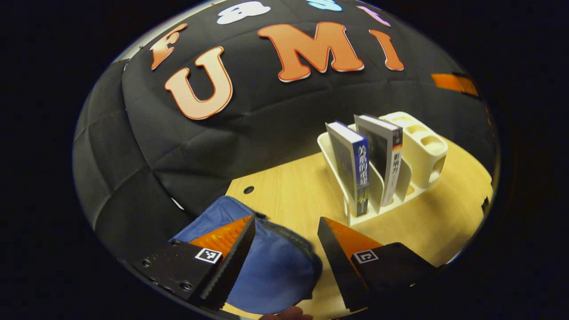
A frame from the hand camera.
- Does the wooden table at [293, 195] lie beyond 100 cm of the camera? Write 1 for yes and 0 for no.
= 0
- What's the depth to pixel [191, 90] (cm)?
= 43.2
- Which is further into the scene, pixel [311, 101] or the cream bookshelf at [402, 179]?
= pixel [311, 101]
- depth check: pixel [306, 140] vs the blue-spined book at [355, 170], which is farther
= pixel [306, 140]
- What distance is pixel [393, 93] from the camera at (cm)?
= 47.1
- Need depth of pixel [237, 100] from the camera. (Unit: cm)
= 49.2
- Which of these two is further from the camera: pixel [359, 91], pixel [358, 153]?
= pixel [359, 91]
